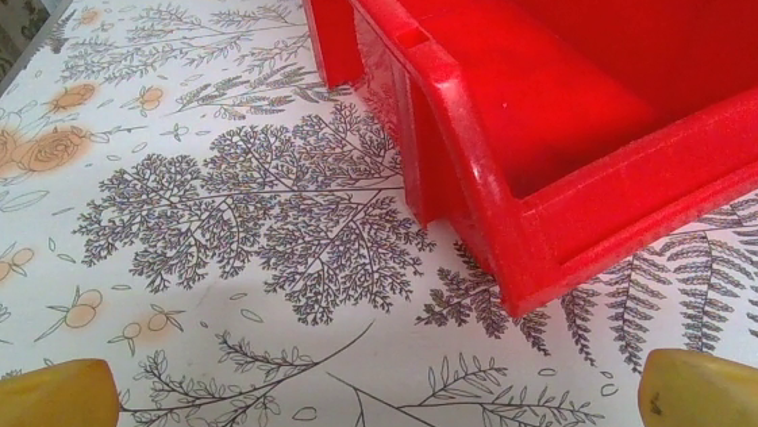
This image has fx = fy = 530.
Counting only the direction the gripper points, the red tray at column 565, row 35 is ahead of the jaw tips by 18.2 cm.
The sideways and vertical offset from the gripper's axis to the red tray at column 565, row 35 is 9.0 cm to the right and 2.9 cm up.
